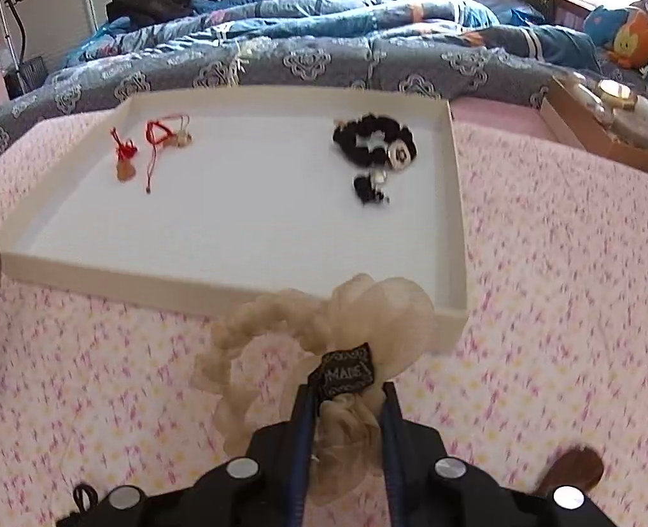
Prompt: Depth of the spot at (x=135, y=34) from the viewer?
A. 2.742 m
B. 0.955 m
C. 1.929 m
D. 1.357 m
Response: D. 1.357 m

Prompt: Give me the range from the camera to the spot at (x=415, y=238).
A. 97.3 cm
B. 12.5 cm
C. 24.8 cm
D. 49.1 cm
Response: C. 24.8 cm

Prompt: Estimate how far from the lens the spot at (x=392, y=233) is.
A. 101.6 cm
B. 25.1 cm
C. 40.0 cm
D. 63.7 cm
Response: B. 25.1 cm

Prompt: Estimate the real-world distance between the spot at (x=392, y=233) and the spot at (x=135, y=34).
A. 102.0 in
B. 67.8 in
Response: B. 67.8 in

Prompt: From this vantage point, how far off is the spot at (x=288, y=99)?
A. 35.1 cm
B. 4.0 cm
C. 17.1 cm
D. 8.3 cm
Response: A. 35.1 cm

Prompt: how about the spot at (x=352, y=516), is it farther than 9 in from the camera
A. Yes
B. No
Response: B. No

